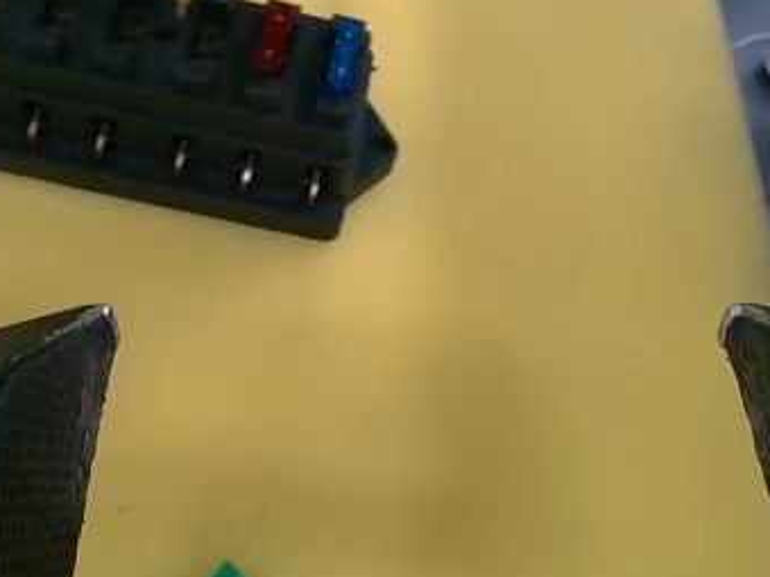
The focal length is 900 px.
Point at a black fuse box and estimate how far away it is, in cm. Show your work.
Position in the image: (227, 109)
Opposite edges: (137, 198), (178, 14)
Size in pixels = sqrt((178 - 137)^2 + (198 - 14)^2) = 189 px
Physical size ≈ 4.0 cm
Depth = focal length * physical size / size in pixels = 900 * 4.0 / 189 = 19.0 cm
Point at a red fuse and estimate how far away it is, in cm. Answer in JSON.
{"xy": [272, 50], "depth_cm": 18.5}
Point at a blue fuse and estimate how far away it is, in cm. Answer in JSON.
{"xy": [343, 69], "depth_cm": 18.6}
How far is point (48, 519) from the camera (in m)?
0.079
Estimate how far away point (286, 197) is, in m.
0.195
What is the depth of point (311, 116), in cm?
18.5
